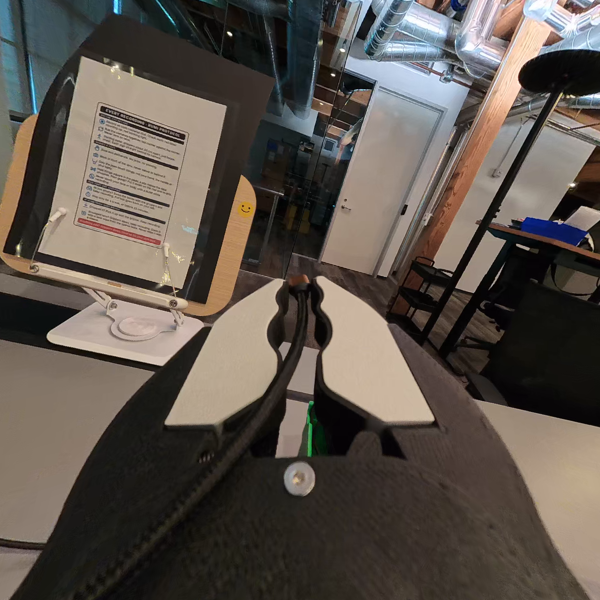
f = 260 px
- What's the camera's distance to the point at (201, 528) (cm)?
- That's 4 cm.
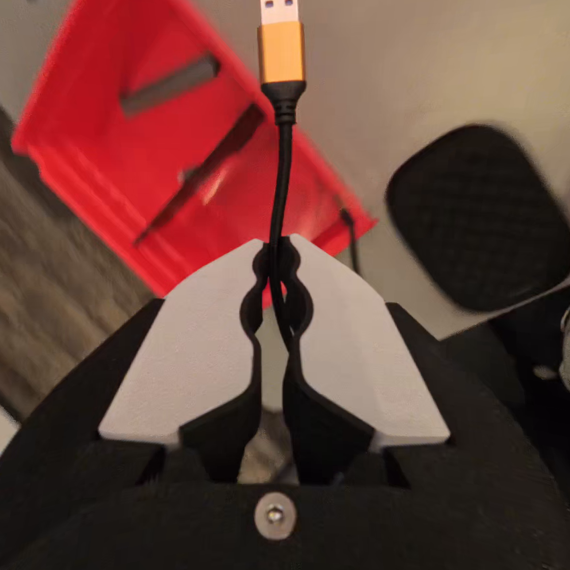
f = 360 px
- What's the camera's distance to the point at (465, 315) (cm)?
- That's 40 cm.
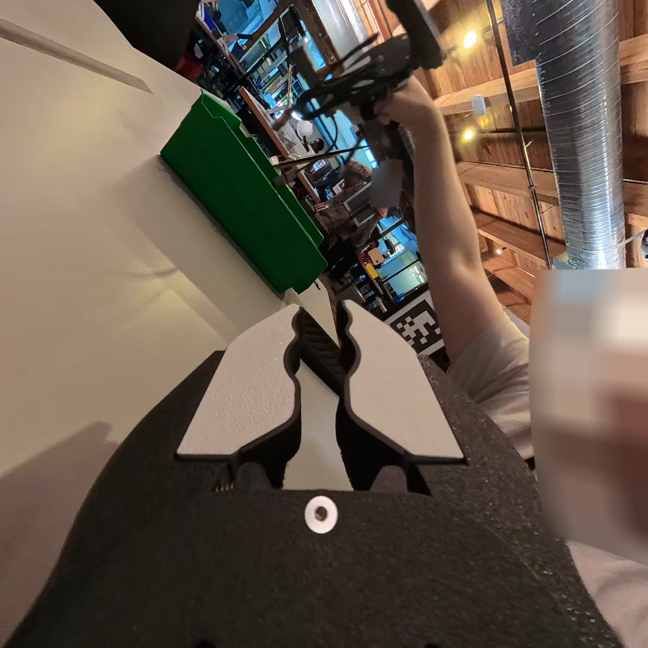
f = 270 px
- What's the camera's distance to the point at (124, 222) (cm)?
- That's 24 cm.
